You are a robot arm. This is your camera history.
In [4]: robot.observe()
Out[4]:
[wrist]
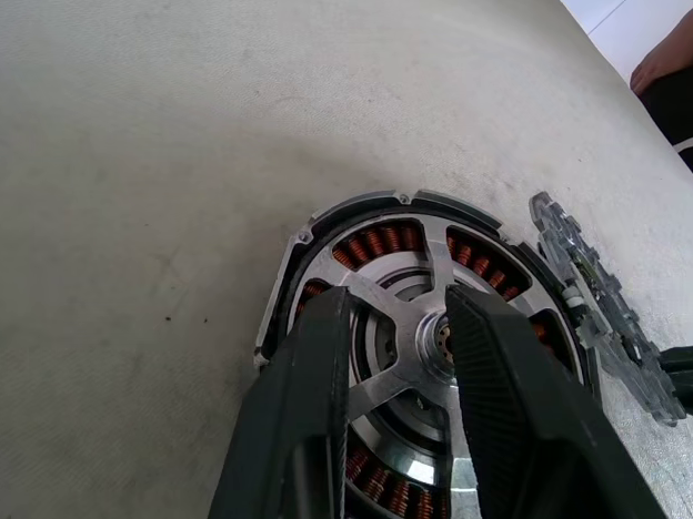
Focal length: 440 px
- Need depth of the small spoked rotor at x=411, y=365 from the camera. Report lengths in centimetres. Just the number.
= 10.7
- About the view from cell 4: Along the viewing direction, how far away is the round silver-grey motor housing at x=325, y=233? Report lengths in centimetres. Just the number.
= 12.5
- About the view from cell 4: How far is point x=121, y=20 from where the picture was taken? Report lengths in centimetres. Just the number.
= 13.8
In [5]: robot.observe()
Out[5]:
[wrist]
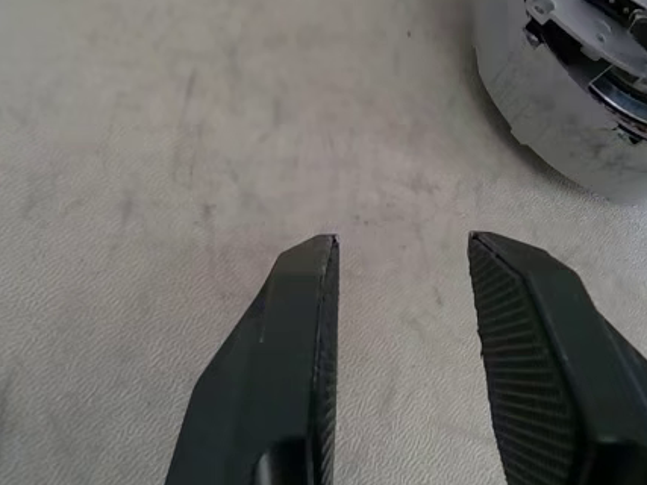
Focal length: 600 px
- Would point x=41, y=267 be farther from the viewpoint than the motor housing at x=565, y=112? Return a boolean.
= False
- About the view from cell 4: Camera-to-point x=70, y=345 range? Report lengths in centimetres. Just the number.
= 8.9
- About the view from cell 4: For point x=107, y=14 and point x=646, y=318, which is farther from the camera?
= point x=646, y=318
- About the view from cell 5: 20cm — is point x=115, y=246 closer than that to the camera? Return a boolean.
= True
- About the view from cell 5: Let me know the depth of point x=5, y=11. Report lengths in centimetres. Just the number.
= 13.2
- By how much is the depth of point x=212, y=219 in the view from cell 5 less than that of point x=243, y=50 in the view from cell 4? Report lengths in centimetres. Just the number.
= 3.4
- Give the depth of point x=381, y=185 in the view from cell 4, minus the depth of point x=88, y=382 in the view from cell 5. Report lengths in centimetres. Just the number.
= 4.6
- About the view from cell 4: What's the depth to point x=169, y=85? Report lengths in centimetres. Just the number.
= 13.5
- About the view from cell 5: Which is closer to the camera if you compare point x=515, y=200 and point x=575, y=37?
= point x=575, y=37
